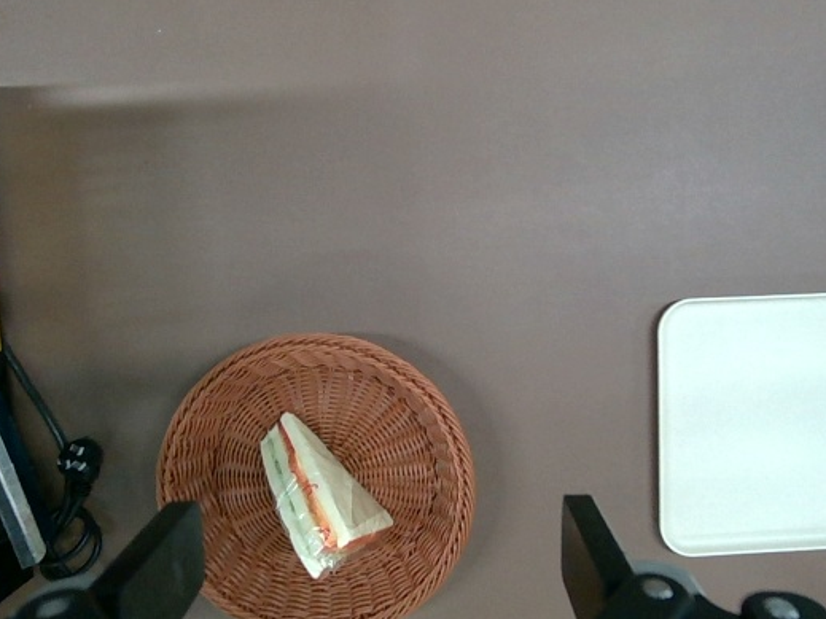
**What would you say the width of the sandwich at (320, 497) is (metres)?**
0.070 metres

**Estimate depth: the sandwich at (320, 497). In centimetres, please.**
52.6 centimetres

